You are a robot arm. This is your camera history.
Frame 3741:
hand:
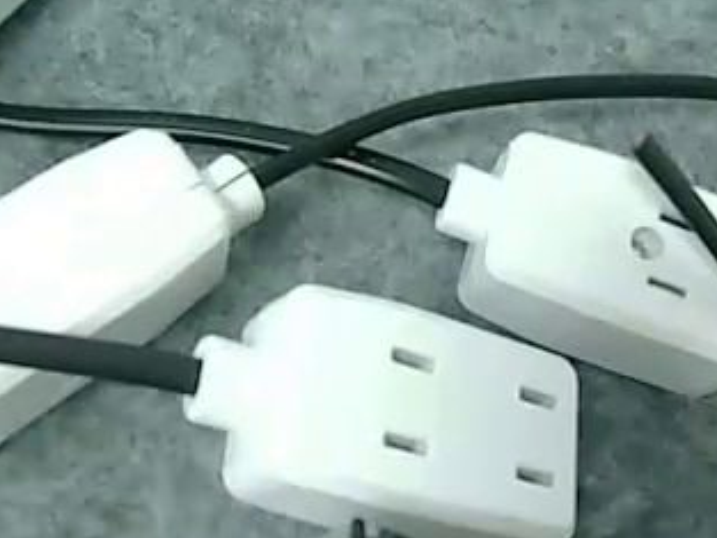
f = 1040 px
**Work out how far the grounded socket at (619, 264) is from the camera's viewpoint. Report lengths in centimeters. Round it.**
The grounded socket at (619, 264) sits 16 cm from the camera.

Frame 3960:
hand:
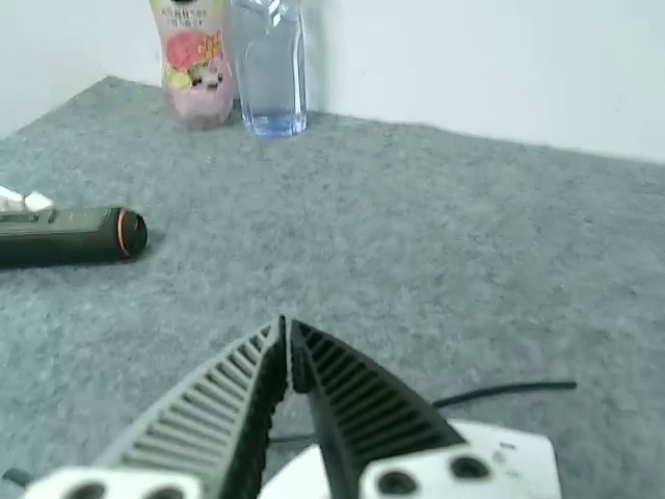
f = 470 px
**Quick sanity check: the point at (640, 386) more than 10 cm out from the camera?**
yes

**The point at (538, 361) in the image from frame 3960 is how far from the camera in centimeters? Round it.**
Measured from the camera, the point at (538, 361) in the image from frame 3960 is 28 cm away.

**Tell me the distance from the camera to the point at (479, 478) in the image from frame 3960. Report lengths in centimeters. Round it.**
The point at (479, 478) in the image from frame 3960 is at a depth of 7 cm.

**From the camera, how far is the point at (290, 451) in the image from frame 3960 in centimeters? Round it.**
The range from the camera to the point at (290, 451) in the image from frame 3960 is 23 cm.

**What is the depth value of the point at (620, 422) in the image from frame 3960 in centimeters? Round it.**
The point at (620, 422) in the image from frame 3960 sits 25 cm from the camera.

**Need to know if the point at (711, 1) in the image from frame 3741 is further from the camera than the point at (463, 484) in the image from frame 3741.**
yes

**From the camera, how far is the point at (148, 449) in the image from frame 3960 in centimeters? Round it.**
The estimated depth of the point at (148, 449) in the image from frame 3960 from the camera is 8 cm.

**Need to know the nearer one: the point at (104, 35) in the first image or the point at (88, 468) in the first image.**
The point at (104, 35) in the first image and the point at (88, 468) in the first image differ in depth, and the closer of them is the point at (88, 468) in the first image.

